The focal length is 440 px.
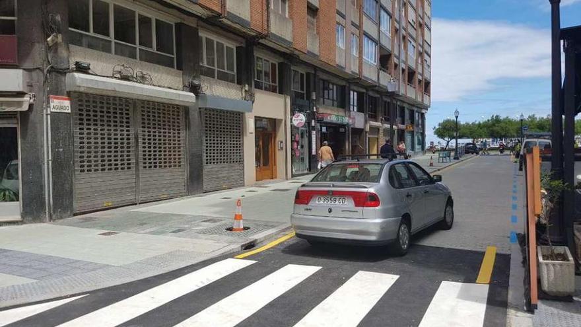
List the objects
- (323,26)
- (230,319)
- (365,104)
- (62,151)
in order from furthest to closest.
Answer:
(365,104) > (323,26) > (62,151) > (230,319)

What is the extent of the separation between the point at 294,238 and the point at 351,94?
23.4m

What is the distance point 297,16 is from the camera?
20281 mm

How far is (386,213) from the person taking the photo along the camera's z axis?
21.1ft

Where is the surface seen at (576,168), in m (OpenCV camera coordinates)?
(5.98, 0.11, 9.23)

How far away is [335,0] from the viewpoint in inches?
965

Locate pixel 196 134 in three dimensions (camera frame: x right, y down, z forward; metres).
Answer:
(-3.21, -0.99, 15.05)

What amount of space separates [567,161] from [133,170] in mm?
10797

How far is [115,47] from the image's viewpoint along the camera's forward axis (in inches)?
488

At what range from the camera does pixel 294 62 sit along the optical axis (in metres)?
21.9

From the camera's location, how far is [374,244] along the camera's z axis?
6.36m

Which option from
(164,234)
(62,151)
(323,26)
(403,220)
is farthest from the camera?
(323,26)

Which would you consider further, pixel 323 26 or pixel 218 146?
pixel 323 26

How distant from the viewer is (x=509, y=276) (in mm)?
5789

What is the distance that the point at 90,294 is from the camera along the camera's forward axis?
5.32 m

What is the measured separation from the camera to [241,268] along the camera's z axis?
20.9 ft

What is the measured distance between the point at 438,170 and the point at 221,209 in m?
18.8

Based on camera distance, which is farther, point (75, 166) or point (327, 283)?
point (75, 166)

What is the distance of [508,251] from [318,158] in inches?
669

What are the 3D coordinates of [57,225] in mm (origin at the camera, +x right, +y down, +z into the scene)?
(-5190, 1380, 9805)

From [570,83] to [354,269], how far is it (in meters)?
3.61

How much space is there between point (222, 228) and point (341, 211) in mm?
3355

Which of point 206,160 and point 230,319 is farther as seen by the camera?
point 206,160
